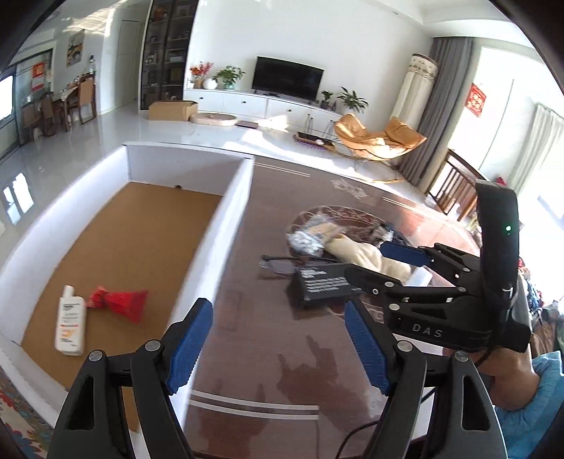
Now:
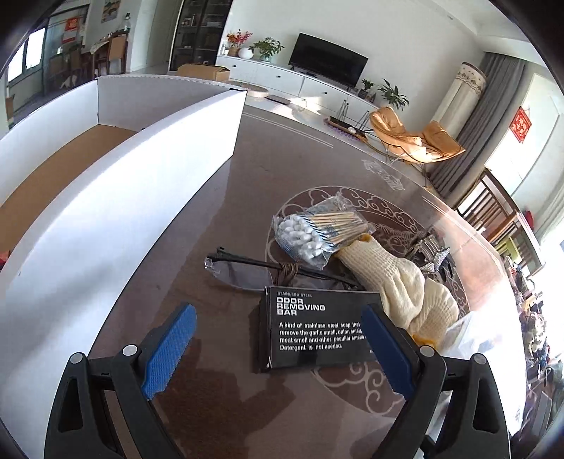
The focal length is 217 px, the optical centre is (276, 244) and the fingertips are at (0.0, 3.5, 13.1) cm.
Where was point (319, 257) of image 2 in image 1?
[317, 251]
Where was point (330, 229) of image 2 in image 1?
[319, 235]
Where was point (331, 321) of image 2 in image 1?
[330, 277]
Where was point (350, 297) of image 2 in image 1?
[337, 266]
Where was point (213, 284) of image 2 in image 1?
[265, 275]
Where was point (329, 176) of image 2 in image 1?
[311, 200]
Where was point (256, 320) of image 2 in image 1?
[290, 289]
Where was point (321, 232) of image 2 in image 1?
[315, 238]
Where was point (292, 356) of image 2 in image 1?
[315, 294]
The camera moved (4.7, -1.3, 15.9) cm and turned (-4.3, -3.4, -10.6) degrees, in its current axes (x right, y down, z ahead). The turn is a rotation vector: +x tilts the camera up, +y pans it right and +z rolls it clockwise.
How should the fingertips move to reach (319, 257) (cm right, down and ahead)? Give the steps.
Match in image 1: (317, 251)
Lens distortion: small
Without the rotation = (317, 251) rotated by (4.3, 3.4, 10.6) degrees = (330, 243)
Disparity in y = 243 - 257 = -14 px
Pixels from centre = 243 - 244 = -1 px
Depth = (focal length * move down - pixels from centre * move ahead) / disparity = (217 * (-1.3) - (-1) * 15.9) / (-14) = (-282.1 - (-15.9)) / (-14) = -266.2 / (-14) = 19.0 cm
Right of the camera = (x - centre x) * depth / focal length = (319 - 276) * 19.0 / 217 = 3.8 cm
Down from the camera = (y - centre y) * depth / focal length = (257 - 244) * 19.0 / 217 = 1.1 cm
Offset = (right, down, depth) - fingertips = (3.8, 1.1, 19.0) - (0.0, 3.5, 13.1) = (3.8, -2.4, 5.9) cm
Between the fingers? no
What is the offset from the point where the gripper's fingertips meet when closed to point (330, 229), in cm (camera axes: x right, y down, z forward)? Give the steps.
Match in image 1: (319, 235)
Lens distortion: small
Without the rotation = (319, 235) rotated by (4.3, 3.4, 10.6) degrees = (335, 228)
Disparity in x = 335 - 330 = 5 px, too small to triangulate
Estimated depth ≈ 20.3 cm
Right of the camera = (x - centre x) * depth / focal length = (330 - 276) * 20.3 / 217 = 5.1 cm
Down from the camera = (y - centre y) * depth / focal length = (229 - 244) * 20.3 / 217 = -1.4 cm
Offset = (right, down, depth) - fingertips = (5.1, -1.4, 20.3) - (0.0, 3.5, 13.1) = (5.1, -4.9, 7.2) cm
Between the fingers? no
